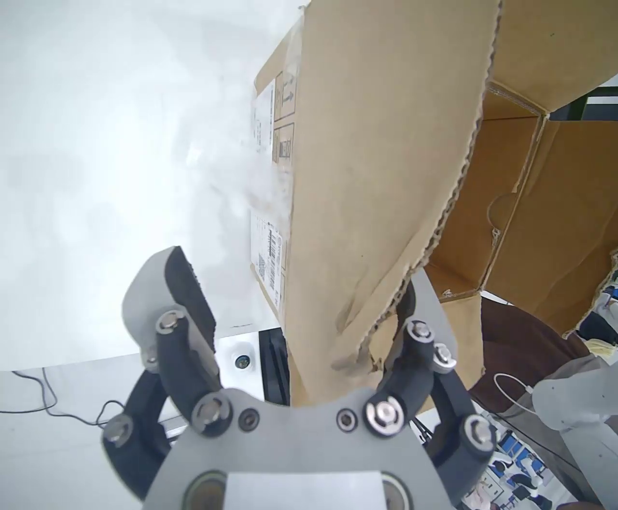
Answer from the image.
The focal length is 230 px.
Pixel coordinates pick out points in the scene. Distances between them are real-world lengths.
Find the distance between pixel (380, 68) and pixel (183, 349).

11.6 centimeters

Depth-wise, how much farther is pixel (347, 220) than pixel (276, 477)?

5.3 centimeters

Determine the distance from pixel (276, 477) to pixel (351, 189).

9.4 centimeters

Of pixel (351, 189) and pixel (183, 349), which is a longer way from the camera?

pixel (351, 189)

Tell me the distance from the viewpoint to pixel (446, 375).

7.8 centimeters

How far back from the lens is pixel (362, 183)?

8.9 centimeters

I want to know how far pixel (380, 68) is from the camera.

7.7 centimeters

